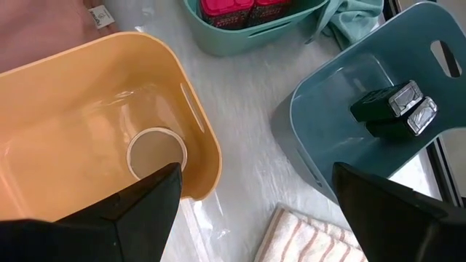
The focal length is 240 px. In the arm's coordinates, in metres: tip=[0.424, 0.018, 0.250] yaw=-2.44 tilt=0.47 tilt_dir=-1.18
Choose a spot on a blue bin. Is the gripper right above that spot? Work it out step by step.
Blue bin: pixel (322, 138)
Where the gripper would land: (216, 158)
Error right in the picture ≈ 0.177 m
Error up in the picture ≈ 0.033 m
Picture right, in the arm's axes = (cos(yaw), sin(yaw)) = (cos(-2.44), sin(-2.44)) = (-0.764, -0.645)
Picture up, in the arm's axes = (-sin(yaw), cos(yaw)) = (0.645, -0.764)
Move = error right * picture right + error up * picture up = 0.177 * (-0.764, -0.645) + 0.033 * (0.645, -0.764) = (-0.114, -0.139) m
Target = tip + move = (0.424, 0.018) + (-0.114, -0.139) = (0.310, -0.121) m
Distance to move = sqrt((-0.114)^2 + (-0.139)^2) = 0.180 m
Lined up (within 0.02 m)? 0.180 >= 0.02, so no
